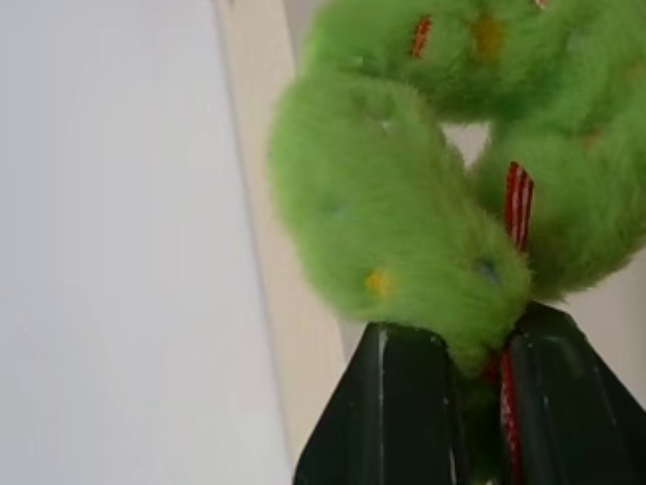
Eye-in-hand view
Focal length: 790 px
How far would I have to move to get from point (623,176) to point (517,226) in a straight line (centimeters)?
1.6 centimeters

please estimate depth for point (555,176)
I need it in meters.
0.107 meters

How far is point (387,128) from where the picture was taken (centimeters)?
9.5 centimeters

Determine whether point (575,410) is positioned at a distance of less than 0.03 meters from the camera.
no

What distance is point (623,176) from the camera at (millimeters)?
104 millimeters

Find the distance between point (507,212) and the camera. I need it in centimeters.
9.8 centimeters

